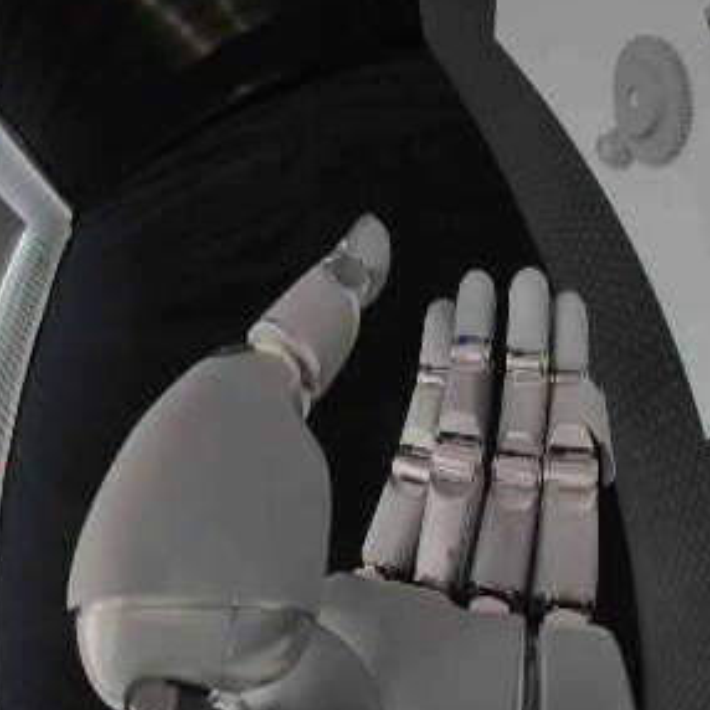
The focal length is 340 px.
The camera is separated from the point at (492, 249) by 654 mm.
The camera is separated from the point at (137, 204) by 1110 mm.
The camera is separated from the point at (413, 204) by 759 mm.
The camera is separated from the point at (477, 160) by 750 mm.
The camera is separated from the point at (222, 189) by 980 mm.
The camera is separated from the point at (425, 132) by 835 mm.
